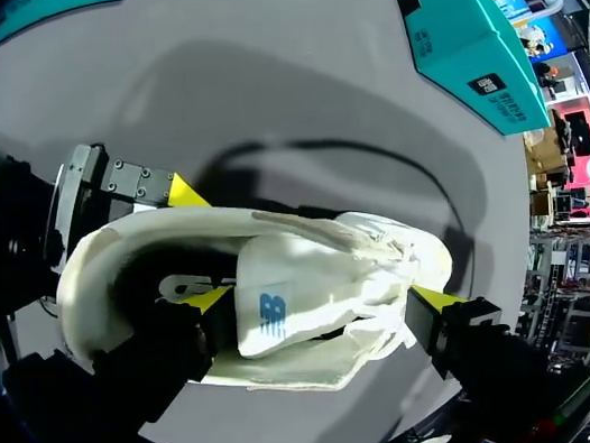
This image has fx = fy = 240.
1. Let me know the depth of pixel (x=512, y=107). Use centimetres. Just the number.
25.8
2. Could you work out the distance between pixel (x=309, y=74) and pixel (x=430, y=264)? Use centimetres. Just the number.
20.6
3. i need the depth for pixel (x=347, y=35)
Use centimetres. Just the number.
21.5
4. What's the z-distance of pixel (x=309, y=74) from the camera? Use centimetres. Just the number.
20.0
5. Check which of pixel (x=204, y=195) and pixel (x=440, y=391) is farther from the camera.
pixel (x=440, y=391)
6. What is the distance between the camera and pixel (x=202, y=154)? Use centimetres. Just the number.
17.0
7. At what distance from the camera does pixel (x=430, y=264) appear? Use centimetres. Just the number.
16.9
